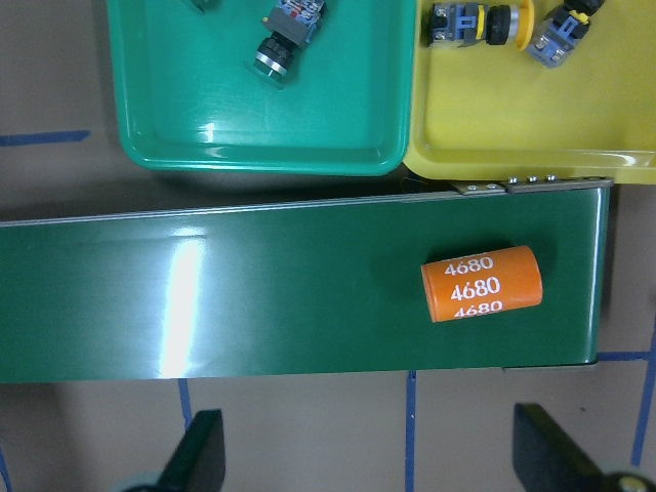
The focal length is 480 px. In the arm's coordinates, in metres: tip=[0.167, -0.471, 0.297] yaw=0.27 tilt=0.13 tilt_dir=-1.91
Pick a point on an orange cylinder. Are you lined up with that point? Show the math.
Orange cylinder: at (499, 281)
Going straight down, the gripper lands at: (366, 254)
Offset right in the picture ≈ 0.099 m
Offset up in the picture ≈ -0.014 m
Picture right, in the arm's axes = (cos(yaw), sin(yaw)) = (cos(0.27), sin(0.27)) = (0.964, 0.267)
Picture up, in the arm's axes = (-sin(yaw), cos(yaw)) = (-0.267, 0.964)
Move = offset right × picture right + offset up × picture up = 0.099 × (0.964, 0.267) + (-0.014) × (-0.267, 0.964) = (0.099, 0.013) m
Goal = tip + move = (0.167, -0.471) + (0.099, 0.013) = (0.266, -0.458) m
Distance to move = √(0.099² + 0.013²) = 0.100 m
Lined up (within 0.02 m)? 0.100 ≥ 0.02, so no
